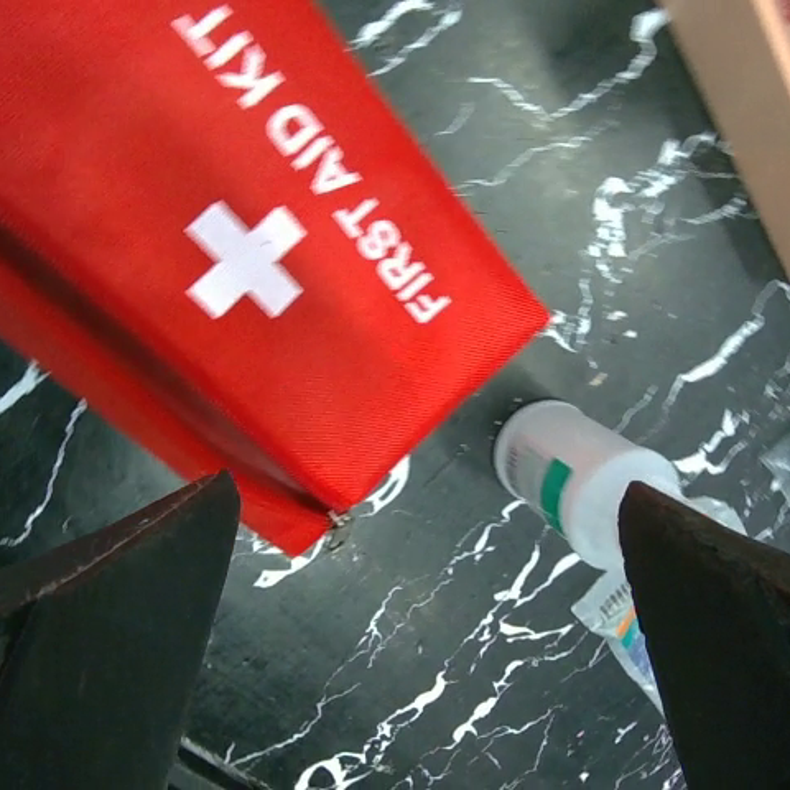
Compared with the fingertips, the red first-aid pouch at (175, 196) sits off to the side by seven centimetres to the left.
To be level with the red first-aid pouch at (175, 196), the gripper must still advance seven centimetres.
